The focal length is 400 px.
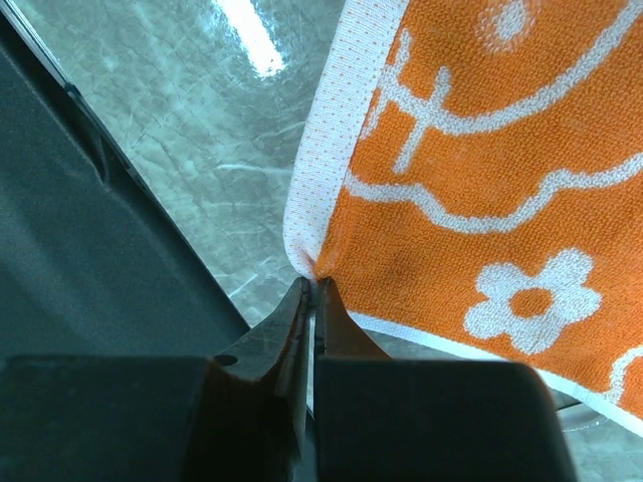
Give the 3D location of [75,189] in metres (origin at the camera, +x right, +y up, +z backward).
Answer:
(-0.100, 0.020, -0.155)

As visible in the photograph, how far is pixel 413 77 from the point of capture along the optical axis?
0.125 metres

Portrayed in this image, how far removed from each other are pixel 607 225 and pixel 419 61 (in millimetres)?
89

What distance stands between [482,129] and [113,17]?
0.128m

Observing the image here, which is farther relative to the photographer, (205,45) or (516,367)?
(205,45)

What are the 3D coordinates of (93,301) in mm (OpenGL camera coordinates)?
(-106, -28, -177)

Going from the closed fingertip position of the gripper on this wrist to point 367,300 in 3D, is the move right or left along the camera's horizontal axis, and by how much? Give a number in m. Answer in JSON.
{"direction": "right", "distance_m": 0.020}

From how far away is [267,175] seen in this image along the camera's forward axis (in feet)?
0.487

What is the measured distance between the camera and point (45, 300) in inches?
6.96

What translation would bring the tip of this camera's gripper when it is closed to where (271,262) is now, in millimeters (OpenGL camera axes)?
(-19, 9, -15)

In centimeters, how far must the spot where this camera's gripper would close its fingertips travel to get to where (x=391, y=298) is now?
3.2

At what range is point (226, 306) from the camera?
177 millimetres

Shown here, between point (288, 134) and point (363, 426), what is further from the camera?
point (288, 134)

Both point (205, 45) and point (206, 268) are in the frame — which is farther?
point (206, 268)

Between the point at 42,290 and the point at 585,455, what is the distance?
27.3 centimetres

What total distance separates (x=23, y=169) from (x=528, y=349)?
0.215 meters

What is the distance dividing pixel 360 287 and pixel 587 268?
8.5 centimetres

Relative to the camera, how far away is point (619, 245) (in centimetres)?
14.2

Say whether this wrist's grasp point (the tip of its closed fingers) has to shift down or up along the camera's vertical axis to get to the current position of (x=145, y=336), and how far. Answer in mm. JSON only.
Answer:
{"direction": "down", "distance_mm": 27}

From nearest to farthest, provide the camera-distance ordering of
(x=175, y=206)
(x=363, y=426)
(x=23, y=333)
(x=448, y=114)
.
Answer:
(x=363, y=426) → (x=448, y=114) → (x=175, y=206) → (x=23, y=333)

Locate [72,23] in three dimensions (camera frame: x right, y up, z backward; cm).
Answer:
(-8.6, 7.2, -13.1)

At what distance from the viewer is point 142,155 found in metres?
0.149

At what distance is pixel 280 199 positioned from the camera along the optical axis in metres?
0.152

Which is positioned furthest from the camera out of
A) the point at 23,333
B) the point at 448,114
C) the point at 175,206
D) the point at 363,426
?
the point at 23,333

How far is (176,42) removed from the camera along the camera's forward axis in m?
0.131

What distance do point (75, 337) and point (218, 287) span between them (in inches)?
3.05

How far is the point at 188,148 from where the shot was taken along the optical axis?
0.481 feet
